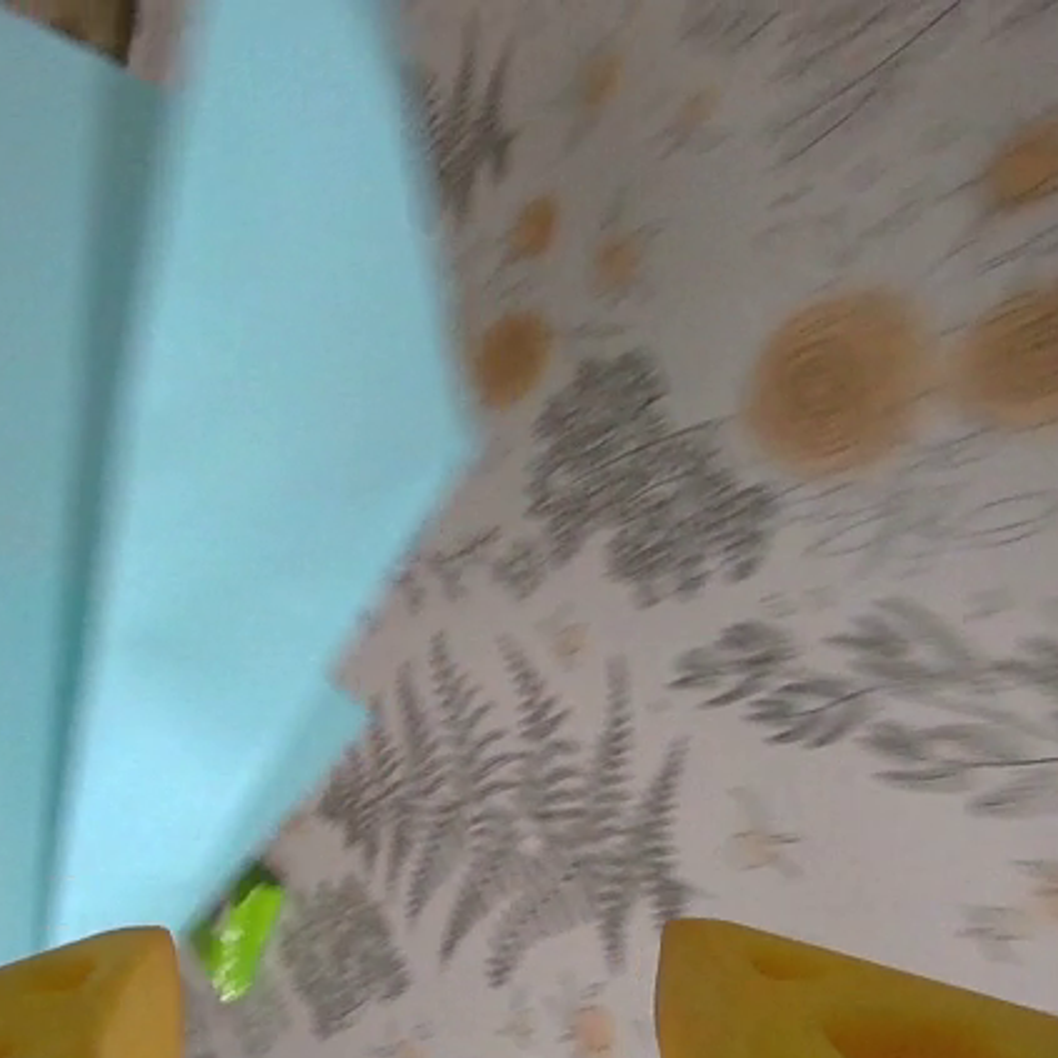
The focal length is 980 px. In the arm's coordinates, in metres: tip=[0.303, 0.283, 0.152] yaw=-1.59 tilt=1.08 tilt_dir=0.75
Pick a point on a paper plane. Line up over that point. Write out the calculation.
Paper plane: pixel (101, 501)
Spot straight below the gripper: (1022, 899)
Error right in the image: about -0.078 m
Error up in the image: about 0.070 m
Image right, in the arm's axes = (cos(yaw), sin(yaw)) = (cos(-1.59), sin(-1.59)) = (-0.019, -1.000)
Image up, in the arm's axes = (-sin(yaw), cos(yaw)) = (1.000, -0.019)
Move = error right * image right + error up * image up = -0.078 * (-0.019, -1.000) + 0.070 * (1.000, -0.019) = (0.071, 0.077) m
Target = tip + move = (0.303, 0.283) + (0.071, 0.077) = (0.374, 0.360) m
Length of the move = sqrt(0.071^2 + 0.077^2) = 0.105 m
Lined up to begin with (within 0.02 m)? 0.105 >= 0.02, so no
